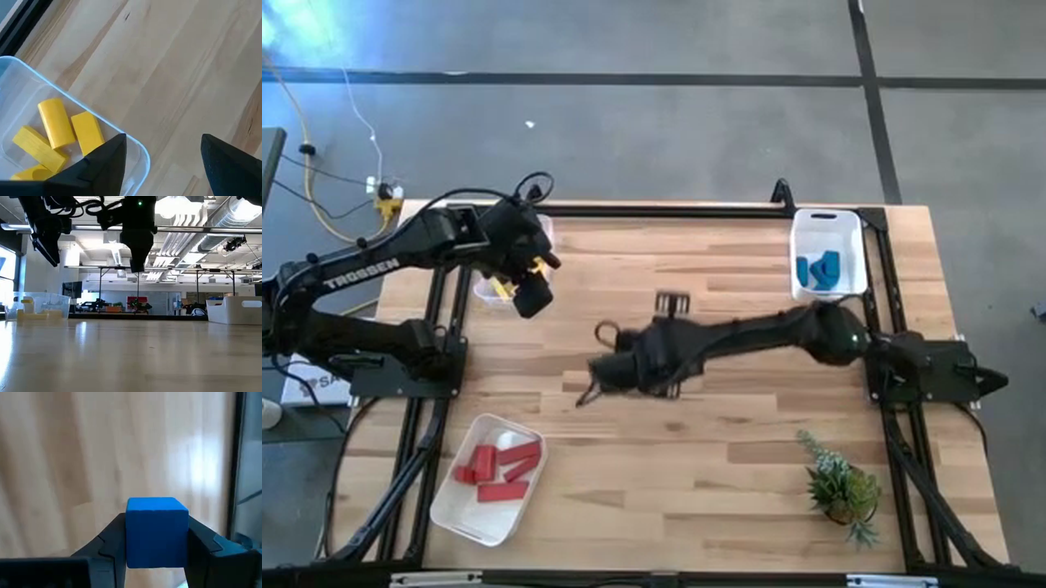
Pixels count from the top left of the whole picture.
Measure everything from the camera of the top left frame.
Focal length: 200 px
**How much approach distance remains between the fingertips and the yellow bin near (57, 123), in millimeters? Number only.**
127

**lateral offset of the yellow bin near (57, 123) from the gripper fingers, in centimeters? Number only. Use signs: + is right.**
-12.6

